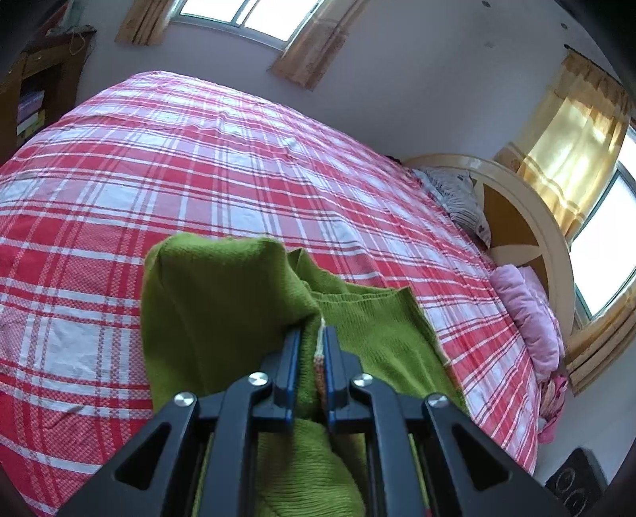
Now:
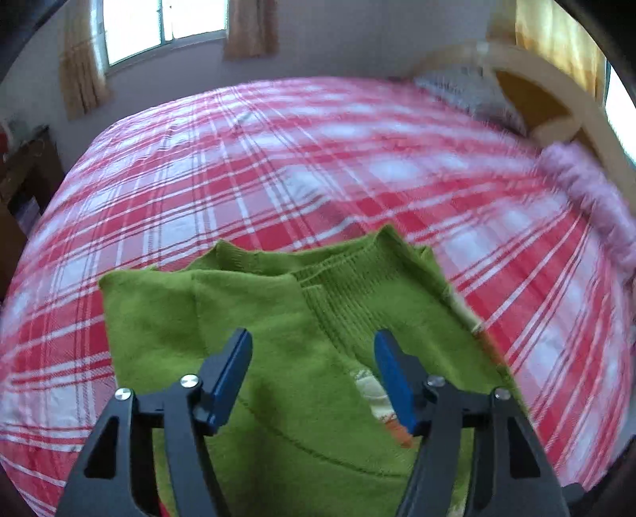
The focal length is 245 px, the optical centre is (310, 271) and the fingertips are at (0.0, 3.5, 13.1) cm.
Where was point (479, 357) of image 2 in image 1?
[446, 381]
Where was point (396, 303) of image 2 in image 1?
[403, 336]
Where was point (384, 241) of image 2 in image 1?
[403, 295]
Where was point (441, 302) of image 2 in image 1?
[429, 343]
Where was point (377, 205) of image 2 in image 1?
[388, 269]
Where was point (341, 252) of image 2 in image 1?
[374, 293]
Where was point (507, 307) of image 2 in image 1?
[455, 363]
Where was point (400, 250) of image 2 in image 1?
[412, 304]
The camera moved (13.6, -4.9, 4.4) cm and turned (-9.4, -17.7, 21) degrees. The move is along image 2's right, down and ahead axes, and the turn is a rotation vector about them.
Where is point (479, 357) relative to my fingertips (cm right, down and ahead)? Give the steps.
In image 1: (446, 381)
Lens distortion: too large to triangulate
Depth ≈ 14.8 cm
Right of the camera ≈ 13.2 cm
Down from the camera ≈ 6.7 cm
Offset = (right, down, depth) − fingertips = (13.2, 6.7, 14.8) − (0.0, 3.5, 13.1) = (13.2, 3.2, 1.7) cm
Would the fingertips close on that exact spot? no
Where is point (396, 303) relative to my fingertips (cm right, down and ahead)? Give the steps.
In image 1: (403, 336)
Lens distortion: too large to triangulate
Depth ≈ 18.4 cm
Right of the camera ≈ 6.8 cm
Down from the camera ≈ 2.5 cm
Offset = (right, down, depth) − fingertips = (6.8, 2.5, 18.4) − (0.0, 3.5, 13.1) = (6.8, -1.0, 5.3) cm
Would the fingertips close on that exact spot? no
